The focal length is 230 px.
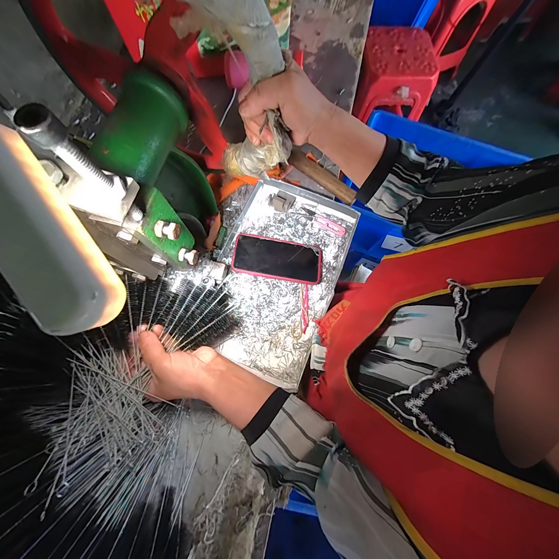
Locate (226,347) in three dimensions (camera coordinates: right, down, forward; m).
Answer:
(-0.091, 0.116, 0.401)

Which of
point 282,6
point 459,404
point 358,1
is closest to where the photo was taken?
point 459,404

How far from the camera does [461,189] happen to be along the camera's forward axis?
26.8cm

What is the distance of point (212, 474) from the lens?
0.36m

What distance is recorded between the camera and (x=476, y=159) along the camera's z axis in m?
0.85

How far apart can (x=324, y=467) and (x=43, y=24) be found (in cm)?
54.8

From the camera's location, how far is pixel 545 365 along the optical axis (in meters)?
0.13

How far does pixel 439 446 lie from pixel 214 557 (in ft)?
1.22

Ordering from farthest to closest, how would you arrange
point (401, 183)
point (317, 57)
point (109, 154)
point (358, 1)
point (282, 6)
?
point (358, 1), point (317, 57), point (282, 6), point (401, 183), point (109, 154)

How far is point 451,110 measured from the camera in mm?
1319

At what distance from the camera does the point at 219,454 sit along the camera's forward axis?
0.37 m

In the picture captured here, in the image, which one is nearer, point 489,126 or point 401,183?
point 401,183

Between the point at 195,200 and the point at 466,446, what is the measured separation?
43.0cm

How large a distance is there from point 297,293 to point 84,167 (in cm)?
34.9

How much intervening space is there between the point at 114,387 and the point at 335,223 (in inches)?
17.32

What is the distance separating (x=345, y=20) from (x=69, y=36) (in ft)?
2.41

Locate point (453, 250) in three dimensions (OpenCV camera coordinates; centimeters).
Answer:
(17.9, -3.0, 24.2)

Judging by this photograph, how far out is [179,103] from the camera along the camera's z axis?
0.25m

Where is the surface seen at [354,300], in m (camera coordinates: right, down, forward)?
(0.112, 0.031, 0.348)

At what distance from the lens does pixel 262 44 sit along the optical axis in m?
0.20

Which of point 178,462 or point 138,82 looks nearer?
point 138,82

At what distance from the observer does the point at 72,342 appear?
26.5 cm

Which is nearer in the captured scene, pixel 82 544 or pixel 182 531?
pixel 82 544
